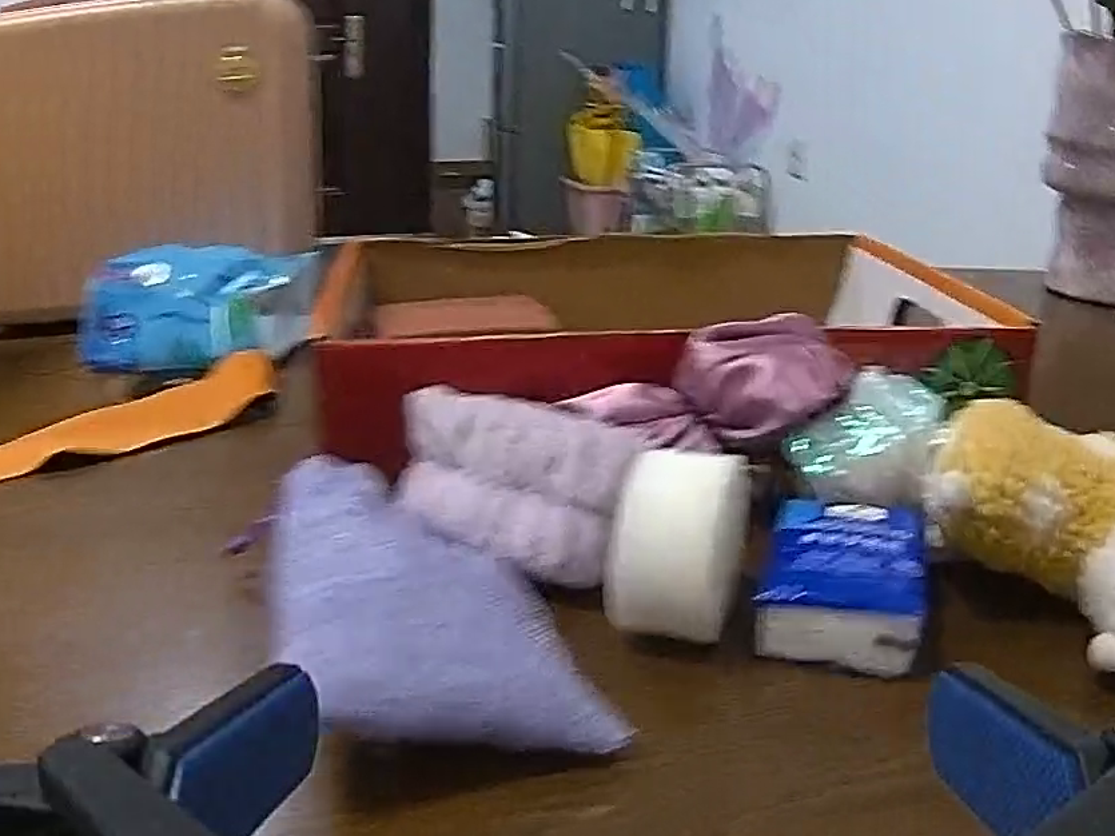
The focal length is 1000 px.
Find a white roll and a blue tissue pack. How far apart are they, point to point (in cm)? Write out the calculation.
White roll: pixel (680, 548), depth ≈ 29.5 cm
Blue tissue pack: pixel (847, 581), depth ≈ 30.9 cm
Offset across the image ≈ 5.5 cm
Depth offset = 30.9 − 29.5 = 1.4 cm
Straight-line distance = √(offset across the image² + depth offset²) = √(5.5² + 1.4²) = 5.7 cm
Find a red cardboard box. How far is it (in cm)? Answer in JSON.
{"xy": [500, 374], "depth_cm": 39.6}
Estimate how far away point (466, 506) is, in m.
0.345
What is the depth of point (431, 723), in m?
0.241
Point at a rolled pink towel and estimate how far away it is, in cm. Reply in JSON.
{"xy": [514, 472], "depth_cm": 34.4}
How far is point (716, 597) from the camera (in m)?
0.306
